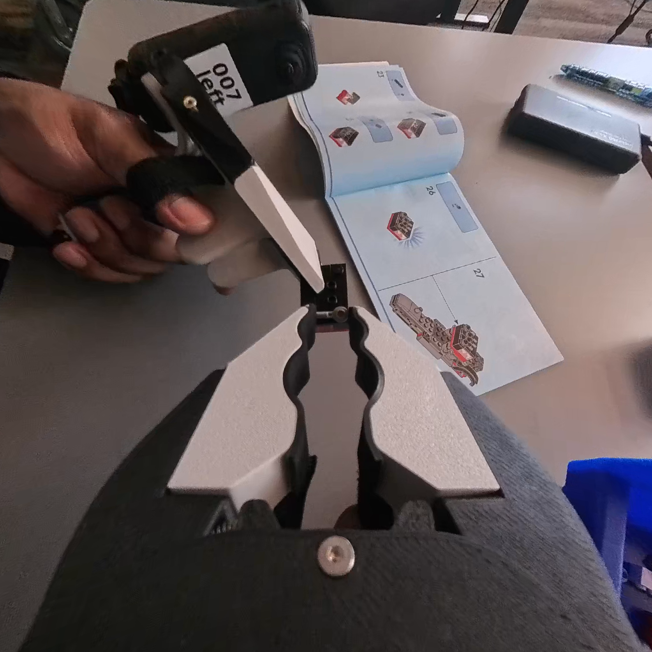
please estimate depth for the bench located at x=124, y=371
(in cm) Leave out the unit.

20.6

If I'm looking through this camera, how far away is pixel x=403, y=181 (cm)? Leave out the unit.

29.0

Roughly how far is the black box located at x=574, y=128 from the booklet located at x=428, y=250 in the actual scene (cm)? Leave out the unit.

21.3

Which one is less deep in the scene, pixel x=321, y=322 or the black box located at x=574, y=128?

pixel x=321, y=322

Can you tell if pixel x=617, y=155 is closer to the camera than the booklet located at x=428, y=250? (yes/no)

No

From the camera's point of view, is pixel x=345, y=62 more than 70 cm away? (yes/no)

No

